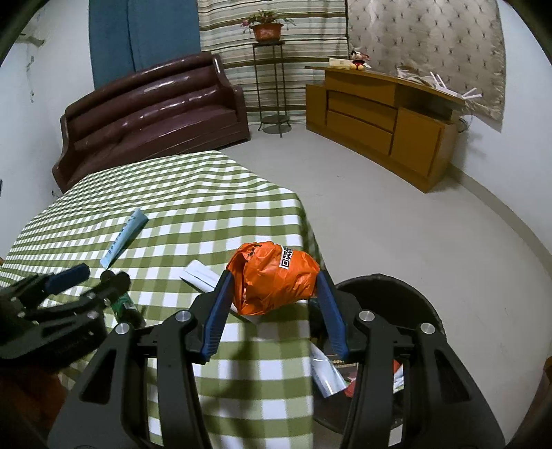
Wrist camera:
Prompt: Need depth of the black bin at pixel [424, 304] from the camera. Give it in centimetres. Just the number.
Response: 23

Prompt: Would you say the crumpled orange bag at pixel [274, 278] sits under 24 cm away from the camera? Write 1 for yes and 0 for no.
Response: 1

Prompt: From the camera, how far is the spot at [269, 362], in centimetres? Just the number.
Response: 12

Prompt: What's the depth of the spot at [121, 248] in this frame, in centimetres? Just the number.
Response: 20

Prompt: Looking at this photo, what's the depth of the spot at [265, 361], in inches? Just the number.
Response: 5

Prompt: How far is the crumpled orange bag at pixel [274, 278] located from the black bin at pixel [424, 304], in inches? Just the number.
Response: 10

